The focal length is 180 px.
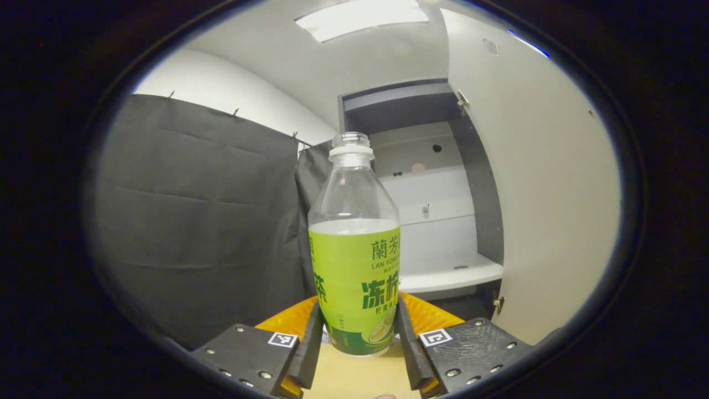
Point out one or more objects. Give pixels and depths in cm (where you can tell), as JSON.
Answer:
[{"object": "open cabinet", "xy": [438, 221], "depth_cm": 39.4}, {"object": "swung-out door", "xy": [548, 199]}, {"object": "wooden table", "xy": [354, 379]}, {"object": "upright clear bottle", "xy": [354, 243]}]

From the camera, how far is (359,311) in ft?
0.274

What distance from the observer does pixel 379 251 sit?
0.088 m

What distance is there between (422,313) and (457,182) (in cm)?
40.4

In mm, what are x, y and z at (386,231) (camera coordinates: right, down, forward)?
(18, 17, 90)

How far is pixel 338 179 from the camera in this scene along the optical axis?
10.2 cm

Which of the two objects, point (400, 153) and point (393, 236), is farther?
point (400, 153)

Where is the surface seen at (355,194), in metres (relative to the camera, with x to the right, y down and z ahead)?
(0.001, -0.005, 0.095)

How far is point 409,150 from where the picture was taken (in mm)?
457

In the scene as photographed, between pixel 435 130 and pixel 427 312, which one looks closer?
pixel 427 312

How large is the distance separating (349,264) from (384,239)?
23 mm

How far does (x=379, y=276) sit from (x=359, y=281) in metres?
0.012

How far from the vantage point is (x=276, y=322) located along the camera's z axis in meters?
0.077

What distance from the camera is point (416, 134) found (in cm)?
46.1

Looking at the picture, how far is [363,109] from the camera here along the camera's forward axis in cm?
40.1

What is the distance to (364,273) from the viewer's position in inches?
3.35

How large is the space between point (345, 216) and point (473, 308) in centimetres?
41.4

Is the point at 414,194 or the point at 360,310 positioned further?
the point at 414,194
